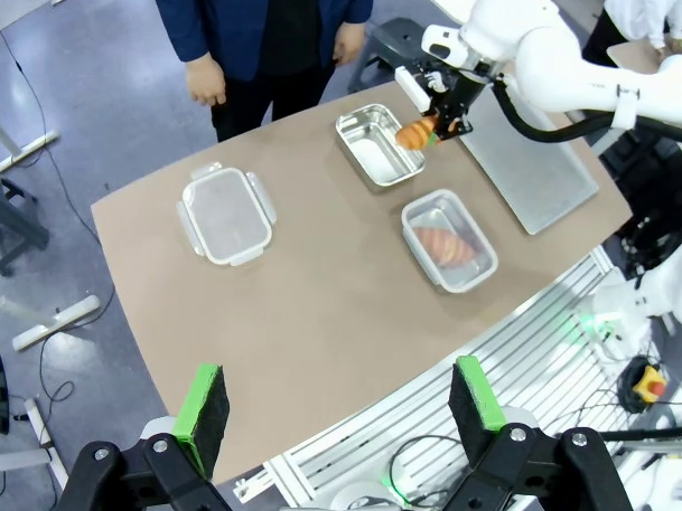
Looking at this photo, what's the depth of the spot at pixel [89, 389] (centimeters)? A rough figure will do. About 139 centimeters from the camera.
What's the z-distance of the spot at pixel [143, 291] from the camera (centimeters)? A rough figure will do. Estimated at 69 centimeters.
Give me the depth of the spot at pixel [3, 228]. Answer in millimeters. 1554 millimeters from the camera.
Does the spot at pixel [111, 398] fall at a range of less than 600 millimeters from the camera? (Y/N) N.
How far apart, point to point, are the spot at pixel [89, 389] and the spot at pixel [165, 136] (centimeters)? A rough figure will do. Straight line: 124 centimeters.
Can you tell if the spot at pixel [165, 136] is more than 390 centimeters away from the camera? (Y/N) N.
